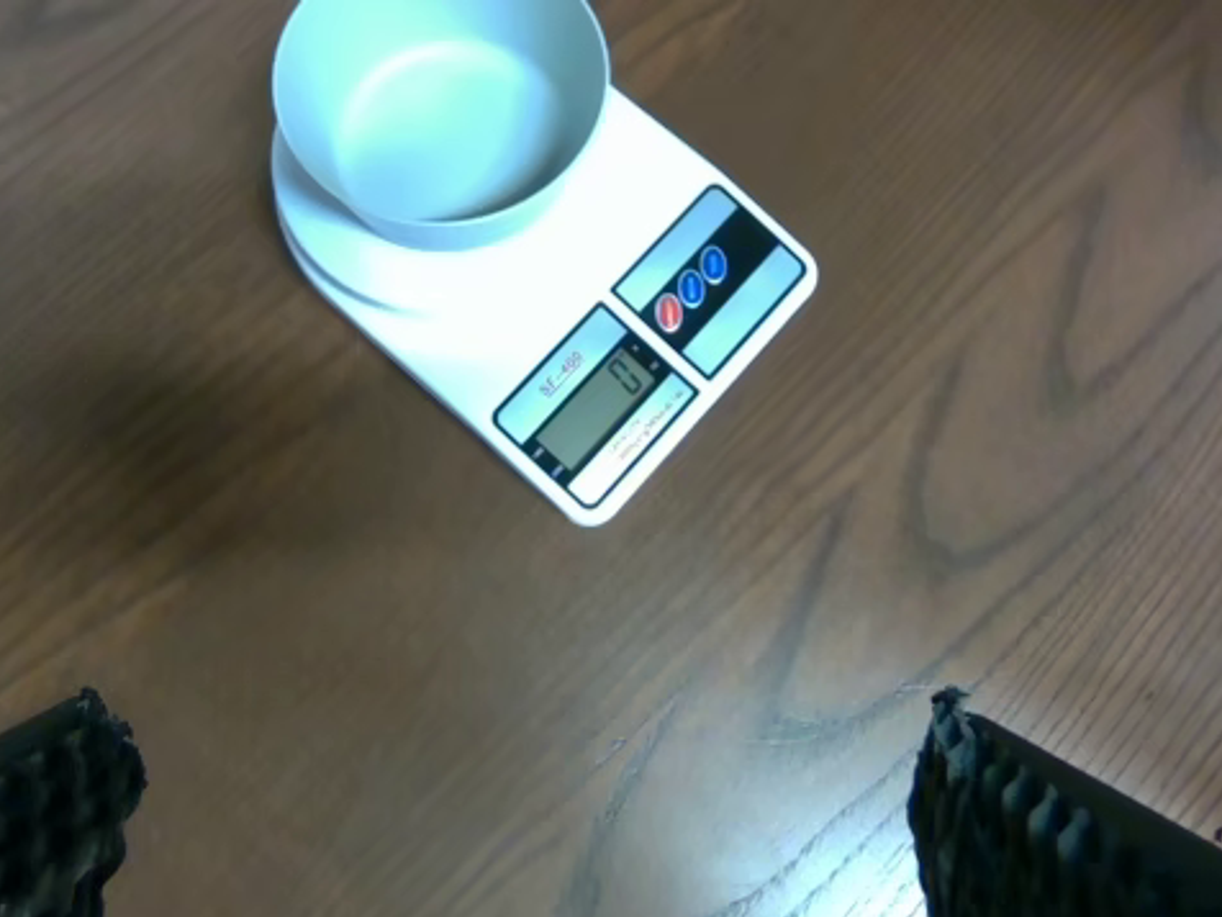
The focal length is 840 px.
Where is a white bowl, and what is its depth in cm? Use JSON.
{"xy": [440, 93], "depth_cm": 34.4}
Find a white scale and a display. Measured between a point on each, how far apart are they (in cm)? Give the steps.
White scale: at (578, 332), depth ~ 34.0 cm
Display: at (617, 386), depth ~ 33.9 cm
Gap in the image plane ~ 2.7 cm
Depth gap = 34.0 - 33.9 = 0.1 cm
Straight-line distance = sqrt(gap in the image plane**2 + depth gap**2) = sqrt(2.7**2 + 0.1**2) = 2.7 cm
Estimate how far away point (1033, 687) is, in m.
0.330
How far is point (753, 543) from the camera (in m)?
0.343
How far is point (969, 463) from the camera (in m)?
0.350
